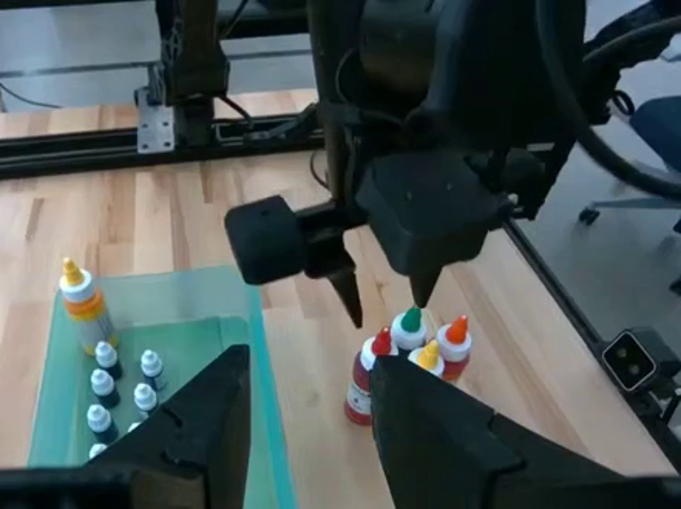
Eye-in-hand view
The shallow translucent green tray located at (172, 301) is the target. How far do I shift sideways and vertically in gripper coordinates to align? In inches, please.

Left: 4.6 inches, then down: 5.7 inches

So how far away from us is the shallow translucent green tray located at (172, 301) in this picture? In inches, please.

Approx. 21.1 inches

